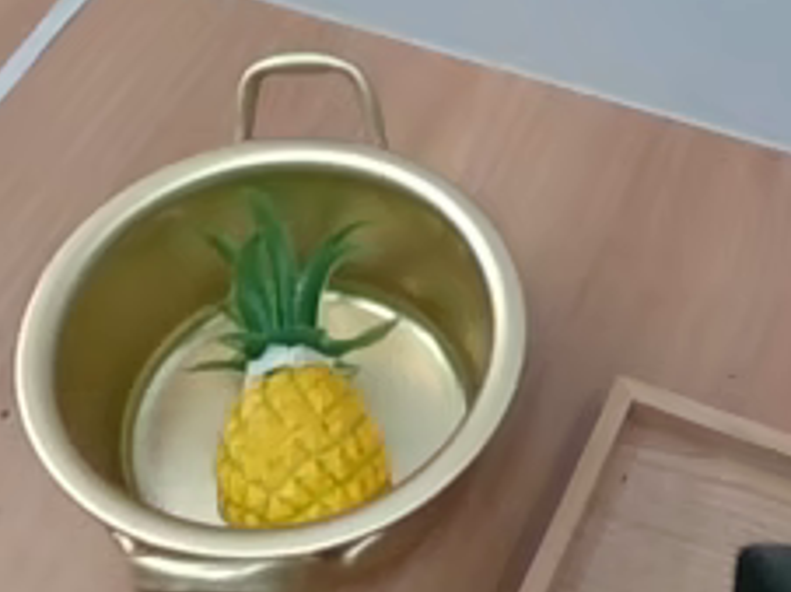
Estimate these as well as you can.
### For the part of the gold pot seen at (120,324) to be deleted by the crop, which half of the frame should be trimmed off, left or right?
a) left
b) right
a) left

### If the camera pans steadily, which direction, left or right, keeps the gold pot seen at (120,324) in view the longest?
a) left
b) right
a) left

